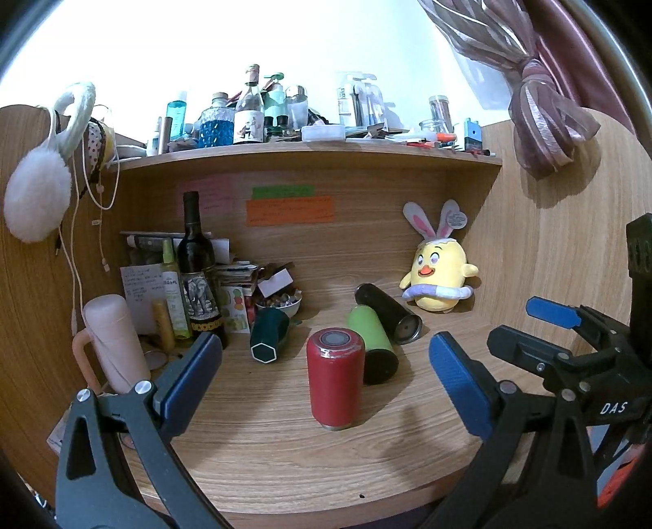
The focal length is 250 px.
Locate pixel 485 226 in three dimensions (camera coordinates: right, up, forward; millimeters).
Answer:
(370, 88, 494)

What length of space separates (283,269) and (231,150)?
0.293 meters

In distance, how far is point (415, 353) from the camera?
421 mm

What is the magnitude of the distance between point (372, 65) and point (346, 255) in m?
0.552

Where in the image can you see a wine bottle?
(198,269)

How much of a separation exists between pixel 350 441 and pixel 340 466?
39 mm

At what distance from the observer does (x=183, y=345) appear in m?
0.433

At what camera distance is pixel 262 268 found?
23.48 inches

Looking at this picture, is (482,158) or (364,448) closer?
(364,448)

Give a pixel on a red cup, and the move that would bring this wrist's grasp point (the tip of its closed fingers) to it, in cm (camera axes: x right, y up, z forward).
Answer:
(335,379), offset (0.9, -7.9, 10.1)

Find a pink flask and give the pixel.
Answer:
(116,342)

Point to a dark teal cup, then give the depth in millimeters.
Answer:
(269, 334), 404 millimeters

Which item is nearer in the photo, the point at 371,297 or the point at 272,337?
the point at 272,337

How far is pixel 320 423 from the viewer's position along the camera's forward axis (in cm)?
27.6

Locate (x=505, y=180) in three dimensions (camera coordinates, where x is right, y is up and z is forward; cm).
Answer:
(37.7, 17.8, 40.6)

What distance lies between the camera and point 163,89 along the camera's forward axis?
445mm

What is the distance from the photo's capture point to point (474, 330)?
471 millimetres

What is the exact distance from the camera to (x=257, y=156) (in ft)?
1.207

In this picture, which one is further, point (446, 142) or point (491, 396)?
point (446, 142)

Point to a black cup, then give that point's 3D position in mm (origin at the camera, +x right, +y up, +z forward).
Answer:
(387, 311), at (121, -93, 480)

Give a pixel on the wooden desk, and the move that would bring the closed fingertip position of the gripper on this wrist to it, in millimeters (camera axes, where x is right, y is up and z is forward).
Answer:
(285,456), offset (-46, -184, 91)

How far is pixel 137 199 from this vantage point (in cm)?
43.6

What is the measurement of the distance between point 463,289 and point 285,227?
17.30 inches
